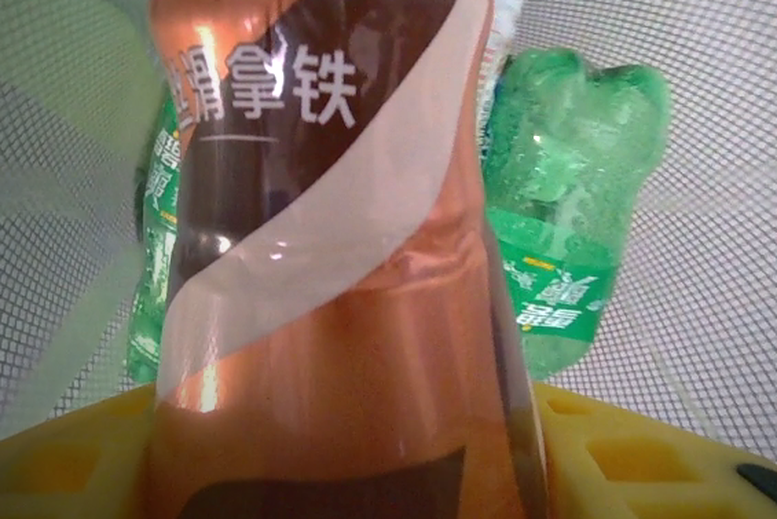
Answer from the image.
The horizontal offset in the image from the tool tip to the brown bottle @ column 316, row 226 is 0.005 metres left.
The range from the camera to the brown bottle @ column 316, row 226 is 0.066 metres.
